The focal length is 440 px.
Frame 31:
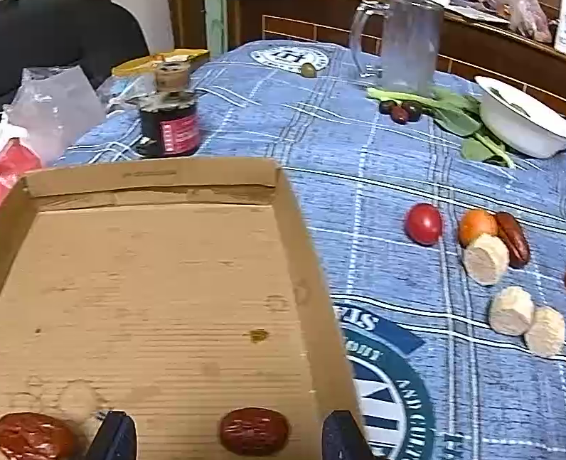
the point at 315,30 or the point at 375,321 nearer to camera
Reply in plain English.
Depth-wise, of the point at 315,30 and the point at 375,321, the nearer is the point at 375,321.
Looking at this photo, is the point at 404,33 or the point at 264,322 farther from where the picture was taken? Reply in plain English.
Between the point at 404,33 and the point at 264,322, the object deeper in the scene is the point at 404,33.
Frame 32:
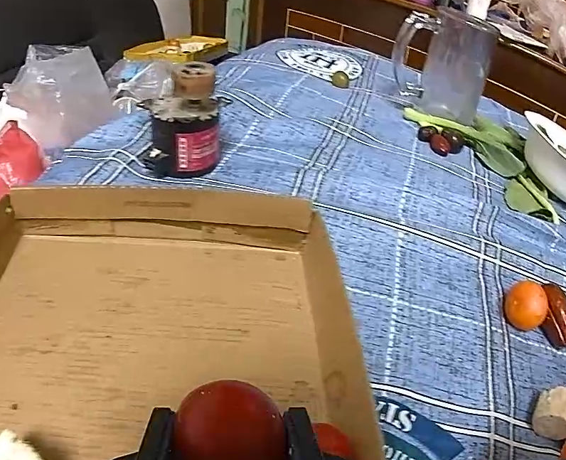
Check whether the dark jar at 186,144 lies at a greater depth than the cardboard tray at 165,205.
yes
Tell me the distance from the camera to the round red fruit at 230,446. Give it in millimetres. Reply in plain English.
Looking through the camera, the round red fruit at 230,446 is about 94 mm away.
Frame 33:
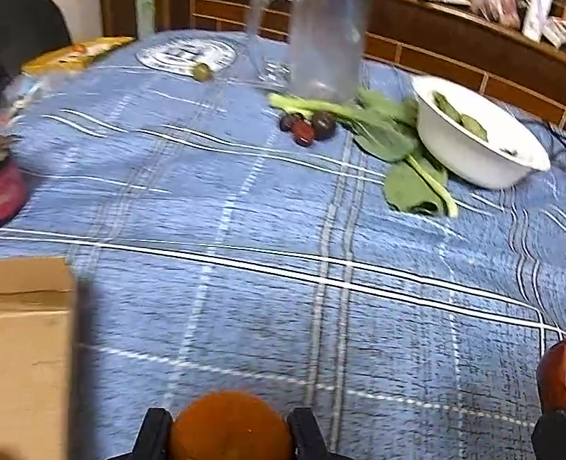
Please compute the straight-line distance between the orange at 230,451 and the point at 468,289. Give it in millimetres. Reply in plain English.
The distance from the orange at 230,451 to the point at 468,289 is 232 mm.
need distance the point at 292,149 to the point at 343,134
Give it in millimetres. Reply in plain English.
The direct distance between the point at 292,149 and the point at 343,134 works out to 66 mm.
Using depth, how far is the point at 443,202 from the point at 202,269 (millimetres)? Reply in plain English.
The straight-line distance between the point at 443,202 and the point at 202,269 is 210 mm.
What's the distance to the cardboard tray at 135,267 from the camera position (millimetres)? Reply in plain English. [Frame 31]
The cardboard tray at 135,267 is at a depth of 273 mm.
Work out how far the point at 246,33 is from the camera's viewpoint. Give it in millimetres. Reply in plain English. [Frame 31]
The distance from the camera to the point at 246,33 comes out to 1330 mm.
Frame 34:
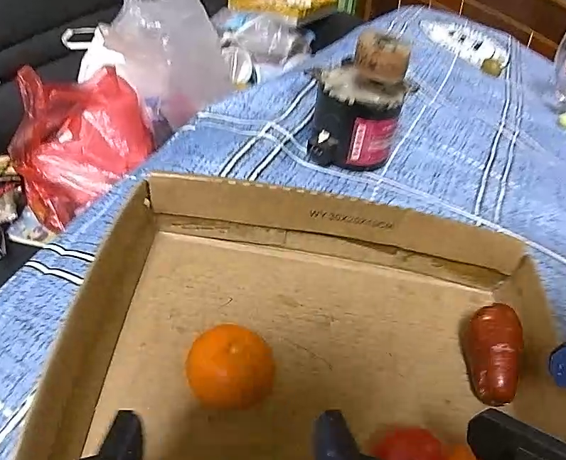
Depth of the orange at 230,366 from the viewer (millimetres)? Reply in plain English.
The image puts the orange at 230,366 at a depth of 149 mm.
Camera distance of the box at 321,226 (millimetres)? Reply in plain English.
The depth at the box at 321,226 is 214 mm.
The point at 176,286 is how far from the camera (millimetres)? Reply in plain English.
The z-distance from the camera to the point at 176,286 is 202 mm.
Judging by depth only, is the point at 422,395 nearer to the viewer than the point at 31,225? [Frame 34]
yes
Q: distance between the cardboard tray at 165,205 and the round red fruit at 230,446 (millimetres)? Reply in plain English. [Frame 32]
Going straight from the cardboard tray at 165,205 to the round red fruit at 230,446 covers 194 mm.
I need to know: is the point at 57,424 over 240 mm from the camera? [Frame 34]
no
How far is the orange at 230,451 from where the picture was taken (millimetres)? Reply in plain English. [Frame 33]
Relative to the camera, the orange at 230,451 sits at a depth of 91 mm.
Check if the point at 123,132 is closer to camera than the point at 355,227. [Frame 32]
no
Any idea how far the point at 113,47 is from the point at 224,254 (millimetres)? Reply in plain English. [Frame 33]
Taking depth into account, the point at 113,47 and the point at 224,254 are 1032 mm apart.
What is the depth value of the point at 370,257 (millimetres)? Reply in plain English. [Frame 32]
From the lens, the point at 370,257 is about 306 mm away.
